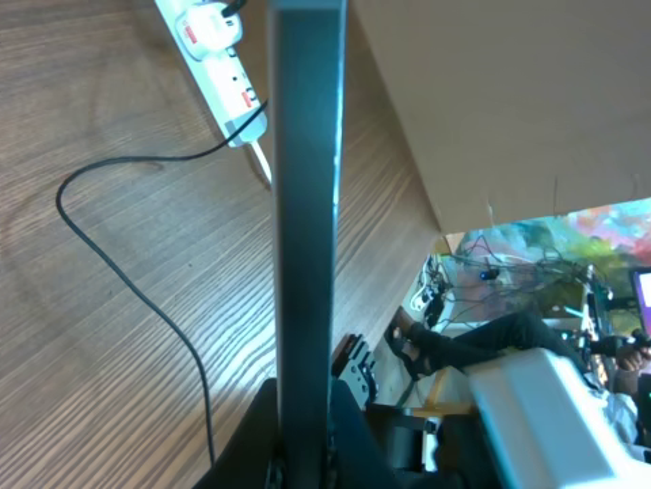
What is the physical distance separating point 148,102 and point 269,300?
260 millimetres

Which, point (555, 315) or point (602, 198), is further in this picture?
point (555, 315)

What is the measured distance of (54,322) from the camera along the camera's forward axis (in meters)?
0.350

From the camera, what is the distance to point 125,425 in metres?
0.384

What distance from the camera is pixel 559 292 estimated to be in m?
2.175

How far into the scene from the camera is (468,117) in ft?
2.586

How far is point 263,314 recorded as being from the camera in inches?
20.79

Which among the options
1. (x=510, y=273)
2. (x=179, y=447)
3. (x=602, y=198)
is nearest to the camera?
(x=179, y=447)

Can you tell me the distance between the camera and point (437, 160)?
86.4 cm

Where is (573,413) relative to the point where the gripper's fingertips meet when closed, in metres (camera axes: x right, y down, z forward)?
(0.066, 0.007, 0.014)

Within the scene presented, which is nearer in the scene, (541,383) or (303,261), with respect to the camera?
(303,261)

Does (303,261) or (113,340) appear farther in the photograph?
(113,340)

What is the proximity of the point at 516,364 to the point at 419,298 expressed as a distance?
7.780 feet

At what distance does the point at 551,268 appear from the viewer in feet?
7.556

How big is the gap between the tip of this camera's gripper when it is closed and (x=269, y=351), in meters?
0.447

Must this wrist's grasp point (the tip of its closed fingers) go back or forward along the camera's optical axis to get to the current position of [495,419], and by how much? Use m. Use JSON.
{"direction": "forward", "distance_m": 0.021}

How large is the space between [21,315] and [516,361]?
1.179ft

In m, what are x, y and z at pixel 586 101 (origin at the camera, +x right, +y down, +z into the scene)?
(0.400, -0.220, 0.687)

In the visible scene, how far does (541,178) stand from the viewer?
785 mm

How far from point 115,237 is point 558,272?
2.330m

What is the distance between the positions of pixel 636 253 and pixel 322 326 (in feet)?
8.451

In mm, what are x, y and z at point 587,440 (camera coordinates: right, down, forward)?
(61, 46, 105)

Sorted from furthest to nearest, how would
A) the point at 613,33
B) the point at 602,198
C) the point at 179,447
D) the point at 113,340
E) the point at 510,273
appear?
the point at 510,273
the point at 602,198
the point at 613,33
the point at 179,447
the point at 113,340

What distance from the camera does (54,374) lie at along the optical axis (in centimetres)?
34.5

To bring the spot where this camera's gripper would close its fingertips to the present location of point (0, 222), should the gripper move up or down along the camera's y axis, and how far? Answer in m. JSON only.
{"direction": "up", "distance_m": 0.051}

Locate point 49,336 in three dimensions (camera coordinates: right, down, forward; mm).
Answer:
(-225, 75, 346)

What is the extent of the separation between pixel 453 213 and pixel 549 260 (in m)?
1.706
